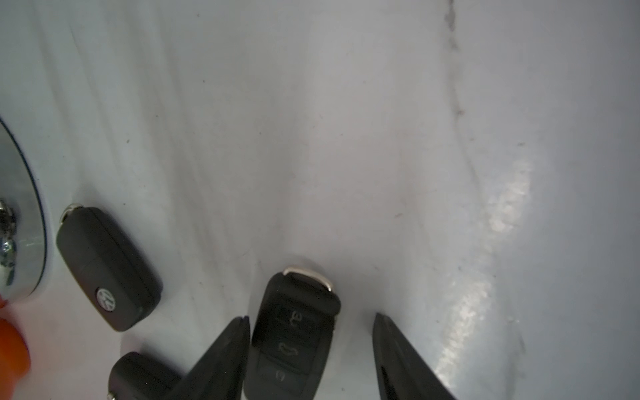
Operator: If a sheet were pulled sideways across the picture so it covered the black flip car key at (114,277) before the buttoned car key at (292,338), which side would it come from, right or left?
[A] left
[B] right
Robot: [A]
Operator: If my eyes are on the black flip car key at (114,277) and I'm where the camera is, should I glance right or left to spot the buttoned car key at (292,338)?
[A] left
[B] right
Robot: [B]
